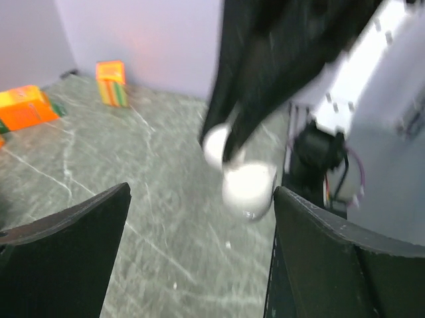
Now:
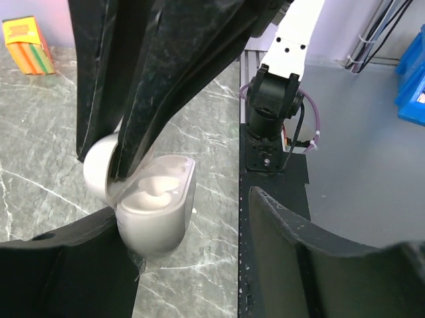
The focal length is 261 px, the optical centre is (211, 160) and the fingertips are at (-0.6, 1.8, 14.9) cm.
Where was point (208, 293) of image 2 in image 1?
out of view
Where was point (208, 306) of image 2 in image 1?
out of view
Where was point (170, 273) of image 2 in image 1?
[197, 301]
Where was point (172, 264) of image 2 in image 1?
[201, 292]
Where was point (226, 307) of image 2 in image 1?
out of view
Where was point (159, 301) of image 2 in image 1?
out of view
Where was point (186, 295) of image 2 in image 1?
out of view
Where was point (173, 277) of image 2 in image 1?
[199, 305]
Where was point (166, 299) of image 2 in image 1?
out of view
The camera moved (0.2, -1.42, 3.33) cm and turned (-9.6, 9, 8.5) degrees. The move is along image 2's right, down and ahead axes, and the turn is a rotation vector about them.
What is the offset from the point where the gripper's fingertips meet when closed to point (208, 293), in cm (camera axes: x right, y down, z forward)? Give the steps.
Match in image 1: out of view, so can't triangulate
Estimated depth ≈ 35.1 cm
Right of the camera ≈ -0.4 cm
Down from the camera ≈ 18.1 cm
Offset = (right, down, depth) − fingertips = (-0.4, 18.1, 35.1) − (-0.6, 1.8, 14.9) = (0.2, 16.3, 20.2) cm
Would closing now pinch that exact spot? no
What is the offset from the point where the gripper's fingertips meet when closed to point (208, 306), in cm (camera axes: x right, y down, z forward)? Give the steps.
Match in image 1: out of view, so can't triangulate
Estimated depth ≈ 34.2 cm
Right of the camera ≈ -0.4 cm
Down from the camera ≈ 19.4 cm
Offset = (right, down, depth) − fingertips = (-0.4, 19.4, 34.2) − (-0.6, 1.8, 14.9) = (0.2, 17.6, 19.3) cm
Would closing now pinch that exact spot? no
